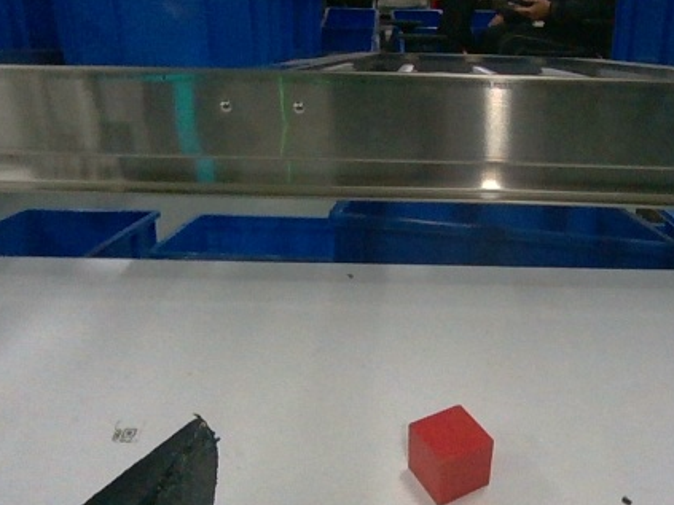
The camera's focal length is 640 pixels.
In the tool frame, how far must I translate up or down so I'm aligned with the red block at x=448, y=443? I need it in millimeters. down 169
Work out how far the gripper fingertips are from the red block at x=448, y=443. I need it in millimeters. 251
